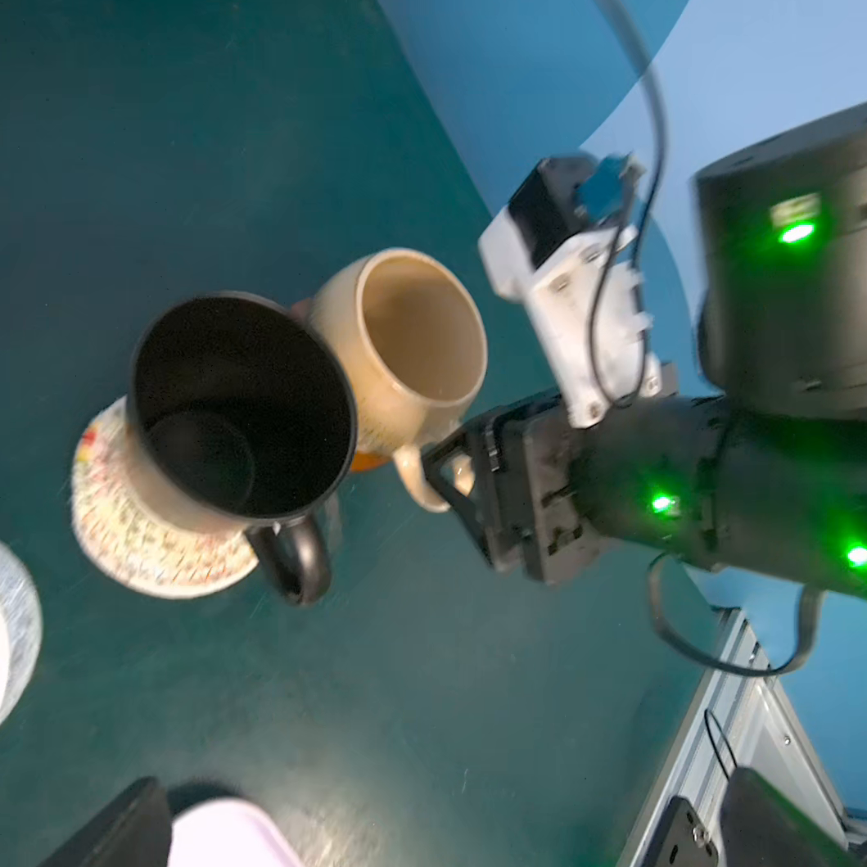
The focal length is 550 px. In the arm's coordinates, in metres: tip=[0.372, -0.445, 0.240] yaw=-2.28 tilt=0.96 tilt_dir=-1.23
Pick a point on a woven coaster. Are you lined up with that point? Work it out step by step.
Woven coaster: pixel (169, 562)
Where the gripper would land if lowered vertically: (173, 714)
Offset right in the image ≈ -0.012 m
Offset up in the image ≈ 0.066 m
Image right, in the arm's axes = (cos(yaw), sin(yaw)) = (cos(-2.28), sin(-2.28)) = (-0.651, -0.759)
Image up, in the arm's axes = (-sin(yaw), cos(yaw)) = (0.759, -0.651)
Move = offset right × image right + offset up × image up = -0.012 × (-0.651, -0.759) + 0.066 × (0.759, -0.651) = (0.058, -0.034) m
Goal = tip + move = (0.372, -0.445) + (0.058, -0.034) = (0.430, -0.479) m
Distance to move = √(0.058² + (-0.034)²) = 0.067 m
Lined up (within 0.02 m)? 0.067 ≥ 0.02, so no
